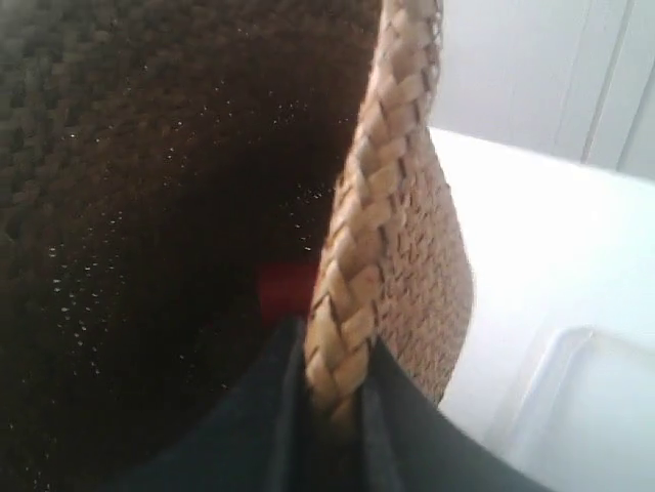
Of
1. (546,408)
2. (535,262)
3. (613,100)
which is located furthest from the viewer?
(613,100)

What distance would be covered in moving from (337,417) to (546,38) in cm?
81.1

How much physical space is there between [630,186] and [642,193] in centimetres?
1.4

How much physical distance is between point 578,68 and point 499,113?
147 mm

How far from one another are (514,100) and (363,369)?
85.3 cm

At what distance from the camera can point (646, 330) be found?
1.313ft

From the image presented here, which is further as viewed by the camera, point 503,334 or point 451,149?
point 451,149

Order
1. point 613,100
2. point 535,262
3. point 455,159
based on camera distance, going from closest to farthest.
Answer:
point 535,262 → point 455,159 → point 613,100

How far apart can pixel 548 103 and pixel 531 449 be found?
619 millimetres

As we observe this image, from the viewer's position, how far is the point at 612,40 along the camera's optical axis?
702 millimetres

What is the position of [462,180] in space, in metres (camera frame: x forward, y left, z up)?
(0.571, -0.153, 0.050)

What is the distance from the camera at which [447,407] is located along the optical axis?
1.225ft

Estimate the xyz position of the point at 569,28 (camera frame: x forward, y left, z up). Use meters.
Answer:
(0.729, -0.348, 0.282)

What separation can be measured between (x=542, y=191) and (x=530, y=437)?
0.278m

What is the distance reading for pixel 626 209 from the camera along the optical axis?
19.83 inches

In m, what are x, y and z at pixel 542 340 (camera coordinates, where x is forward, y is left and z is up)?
(0.404, -0.172, -0.092)

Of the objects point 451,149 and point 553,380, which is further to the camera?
point 451,149

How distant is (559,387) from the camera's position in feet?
1.224

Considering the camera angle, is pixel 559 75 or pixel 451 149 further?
pixel 559 75

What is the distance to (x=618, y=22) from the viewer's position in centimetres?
68.6

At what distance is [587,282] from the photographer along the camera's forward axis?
442mm

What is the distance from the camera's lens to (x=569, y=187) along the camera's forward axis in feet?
1.769

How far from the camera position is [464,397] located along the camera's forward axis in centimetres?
37.8
